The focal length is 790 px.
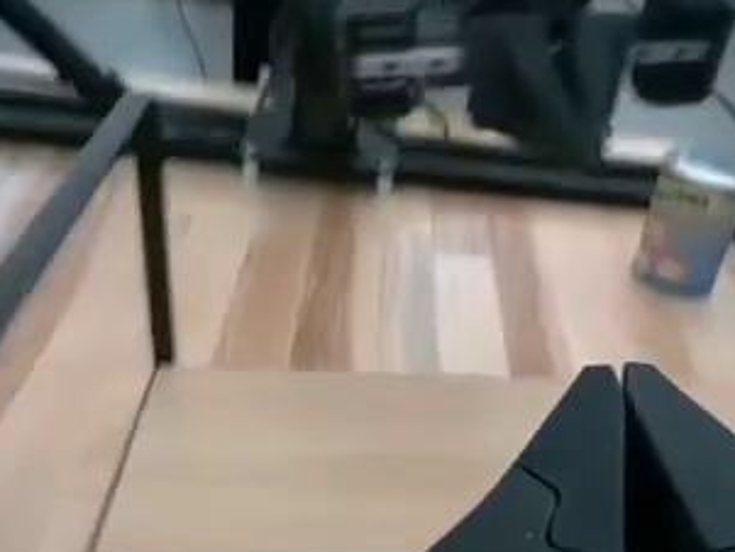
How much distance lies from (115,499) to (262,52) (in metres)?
0.79

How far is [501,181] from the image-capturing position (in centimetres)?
68.8

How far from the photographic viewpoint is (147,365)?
0.47 meters

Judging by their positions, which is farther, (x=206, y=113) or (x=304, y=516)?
(x=206, y=113)

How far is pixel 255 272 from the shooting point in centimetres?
55.9

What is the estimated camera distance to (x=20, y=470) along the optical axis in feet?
1.32

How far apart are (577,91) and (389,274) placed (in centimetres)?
25.5

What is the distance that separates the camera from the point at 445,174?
686 mm

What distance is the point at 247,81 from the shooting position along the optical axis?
1006 mm

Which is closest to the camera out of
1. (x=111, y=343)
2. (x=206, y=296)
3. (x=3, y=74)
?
(x=111, y=343)

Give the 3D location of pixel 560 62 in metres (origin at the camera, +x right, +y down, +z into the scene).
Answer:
(0.088, -0.097, 0.350)

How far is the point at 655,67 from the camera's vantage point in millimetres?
376

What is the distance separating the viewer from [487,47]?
0.35 m

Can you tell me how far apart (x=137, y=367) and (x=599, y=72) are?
296 millimetres

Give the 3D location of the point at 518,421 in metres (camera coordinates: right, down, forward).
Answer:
(0.075, 0.072, 0.386)

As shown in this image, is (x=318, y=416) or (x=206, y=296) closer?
(x=318, y=416)

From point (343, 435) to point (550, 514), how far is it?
314mm

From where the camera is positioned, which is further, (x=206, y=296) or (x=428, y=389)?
(x=206, y=296)

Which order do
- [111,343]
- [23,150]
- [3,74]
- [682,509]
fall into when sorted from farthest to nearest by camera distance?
[3,74] → [23,150] → [111,343] → [682,509]

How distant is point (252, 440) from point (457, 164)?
1.298 feet

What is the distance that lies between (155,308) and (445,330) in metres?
0.20

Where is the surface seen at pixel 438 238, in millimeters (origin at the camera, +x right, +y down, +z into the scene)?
(57, -29, 620)

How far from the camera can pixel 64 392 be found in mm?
449
